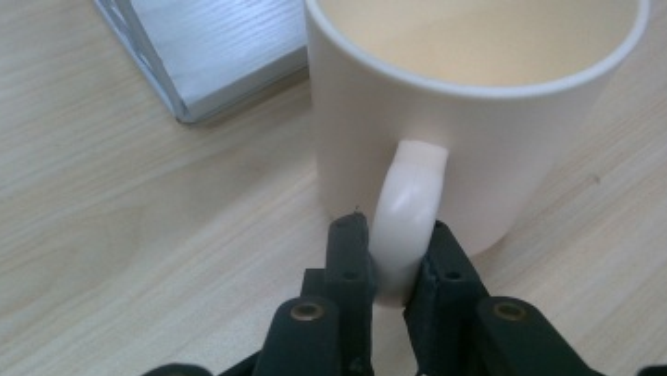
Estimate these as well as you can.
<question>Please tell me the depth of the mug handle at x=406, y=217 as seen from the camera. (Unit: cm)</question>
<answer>8.3 centimeters.</answer>
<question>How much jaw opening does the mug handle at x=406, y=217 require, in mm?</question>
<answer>12 millimeters.</answer>
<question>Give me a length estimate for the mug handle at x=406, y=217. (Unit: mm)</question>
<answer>38 millimeters.</answer>
